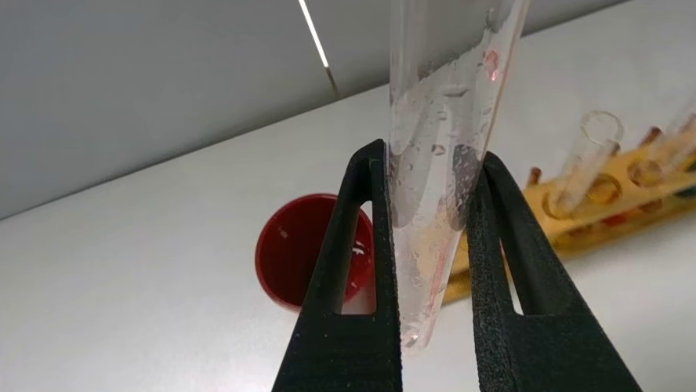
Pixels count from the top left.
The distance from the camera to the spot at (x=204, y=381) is 0.411 metres.
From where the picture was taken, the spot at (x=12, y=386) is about 0.444 metres away.
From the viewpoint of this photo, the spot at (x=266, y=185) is 0.471 metres away.
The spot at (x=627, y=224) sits 0.375 metres from the camera.
